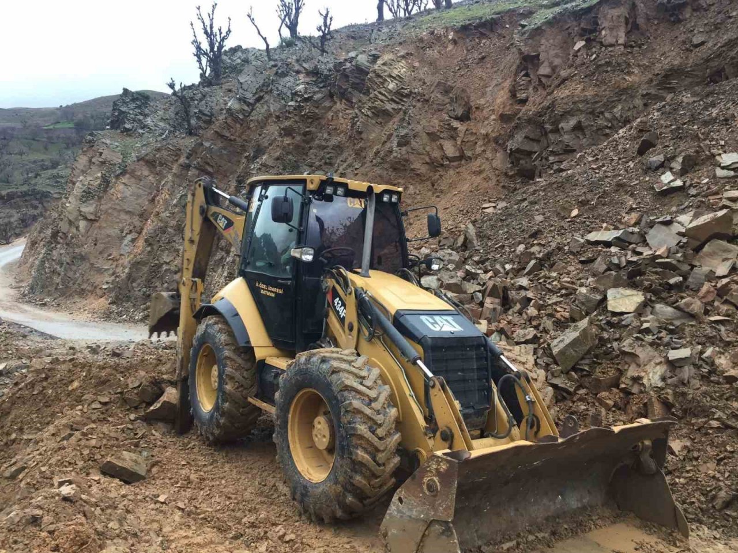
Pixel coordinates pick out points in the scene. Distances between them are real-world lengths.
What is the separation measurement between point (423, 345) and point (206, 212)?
3.70 metres

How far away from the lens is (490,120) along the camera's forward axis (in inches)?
605

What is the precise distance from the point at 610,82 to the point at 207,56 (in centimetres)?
2722

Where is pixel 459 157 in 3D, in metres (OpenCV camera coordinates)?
(2.53, -3.31, 15.71)

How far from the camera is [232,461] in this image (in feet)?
17.6

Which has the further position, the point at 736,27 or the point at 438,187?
the point at 438,187

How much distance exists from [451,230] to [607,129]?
4050 millimetres

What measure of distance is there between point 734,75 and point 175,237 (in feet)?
58.1

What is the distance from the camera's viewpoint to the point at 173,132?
26.3 metres

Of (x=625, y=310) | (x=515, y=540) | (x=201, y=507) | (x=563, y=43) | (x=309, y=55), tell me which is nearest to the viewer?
(x=515, y=540)

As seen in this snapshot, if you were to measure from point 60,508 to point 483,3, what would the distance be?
2508cm

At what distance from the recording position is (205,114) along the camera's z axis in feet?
78.9

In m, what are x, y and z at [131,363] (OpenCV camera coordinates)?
(-3.10, 1.13, 7.37)

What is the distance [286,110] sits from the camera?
66.2 ft

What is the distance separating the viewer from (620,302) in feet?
22.7

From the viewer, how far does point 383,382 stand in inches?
159

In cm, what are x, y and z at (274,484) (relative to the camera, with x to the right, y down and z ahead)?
(-80, 176, 479)

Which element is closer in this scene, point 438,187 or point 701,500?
point 701,500

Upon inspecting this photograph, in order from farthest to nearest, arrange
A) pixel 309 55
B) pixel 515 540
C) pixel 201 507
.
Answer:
pixel 309 55, pixel 201 507, pixel 515 540

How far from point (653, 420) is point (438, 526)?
2.13 m

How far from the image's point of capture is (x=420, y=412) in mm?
3854

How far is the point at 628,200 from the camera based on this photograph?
30.7ft

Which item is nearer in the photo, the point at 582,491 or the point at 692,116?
the point at 582,491
